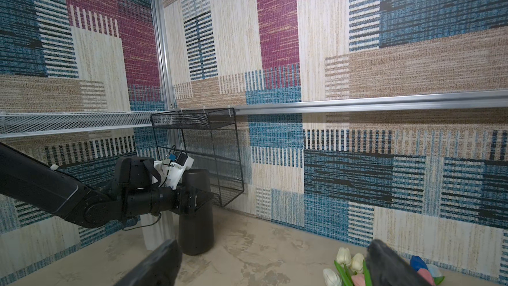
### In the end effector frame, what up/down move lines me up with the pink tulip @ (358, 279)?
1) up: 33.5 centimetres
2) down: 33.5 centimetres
2

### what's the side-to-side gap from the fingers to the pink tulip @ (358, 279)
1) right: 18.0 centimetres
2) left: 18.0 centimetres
1

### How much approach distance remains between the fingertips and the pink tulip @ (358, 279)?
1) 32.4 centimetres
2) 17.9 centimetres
2

